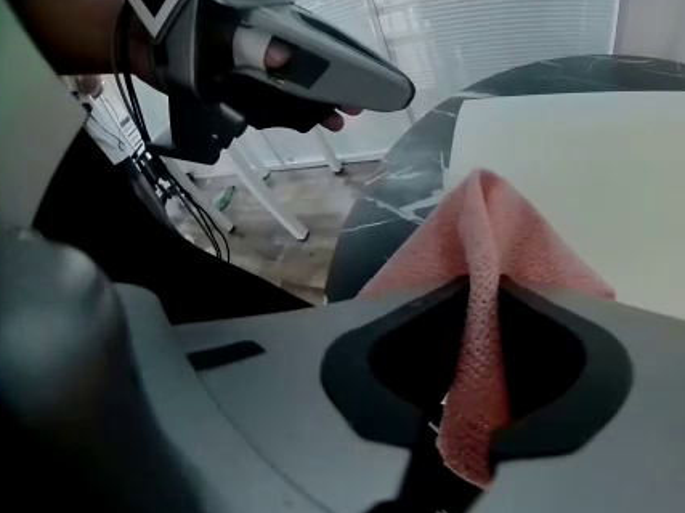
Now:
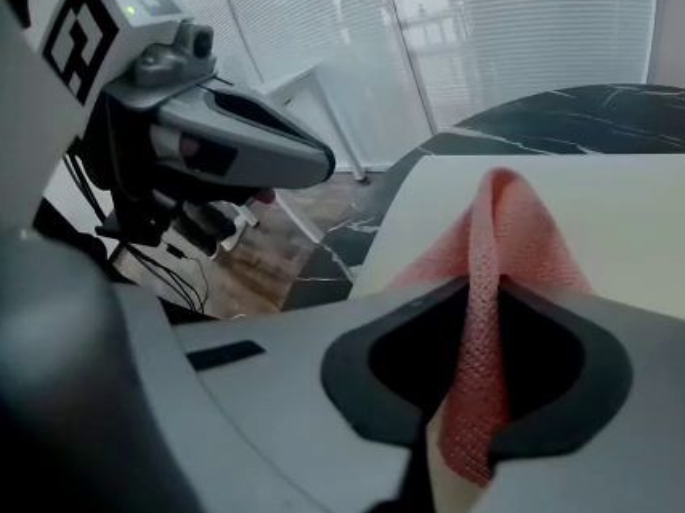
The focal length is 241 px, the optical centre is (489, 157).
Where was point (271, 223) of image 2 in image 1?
[248, 226]
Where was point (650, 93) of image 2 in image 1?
[624, 61]
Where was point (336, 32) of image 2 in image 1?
hidden
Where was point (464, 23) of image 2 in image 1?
[440, 6]
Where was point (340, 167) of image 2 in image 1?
[315, 161]
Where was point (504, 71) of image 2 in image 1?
[480, 52]
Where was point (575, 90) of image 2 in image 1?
[561, 60]
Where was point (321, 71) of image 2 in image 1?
hidden
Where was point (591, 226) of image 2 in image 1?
[615, 131]
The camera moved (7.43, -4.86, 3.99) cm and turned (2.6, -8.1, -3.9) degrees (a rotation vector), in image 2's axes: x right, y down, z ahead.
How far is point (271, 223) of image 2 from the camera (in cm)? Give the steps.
Match in image 1: (248, 226)
Lens distortion: too large to triangulate
Depth by eye: about 125.2 cm
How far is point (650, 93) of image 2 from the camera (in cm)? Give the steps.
Match in image 1: (624, 61)
Lens distortion: too large to triangulate
Depth by eye: about 38.3 cm
